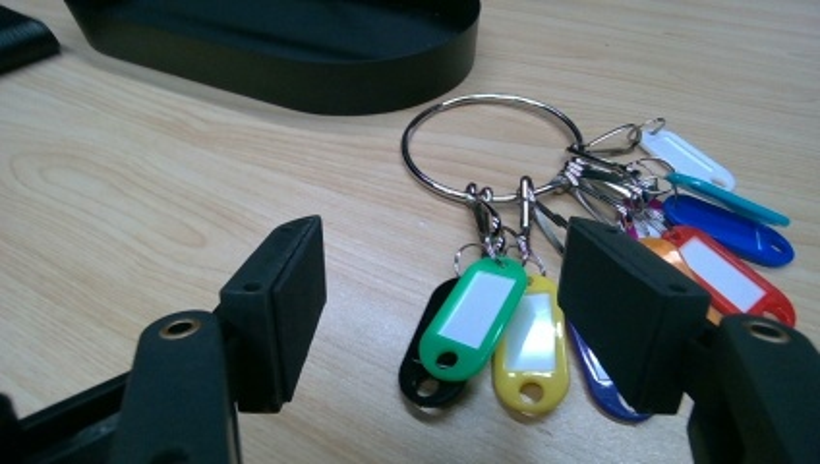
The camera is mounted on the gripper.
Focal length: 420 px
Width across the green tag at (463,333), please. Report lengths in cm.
2.0 cm
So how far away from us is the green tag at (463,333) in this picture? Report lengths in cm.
12.6 cm
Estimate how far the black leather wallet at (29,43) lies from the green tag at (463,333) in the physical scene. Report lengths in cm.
32.2 cm
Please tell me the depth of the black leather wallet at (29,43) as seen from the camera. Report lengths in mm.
260 mm
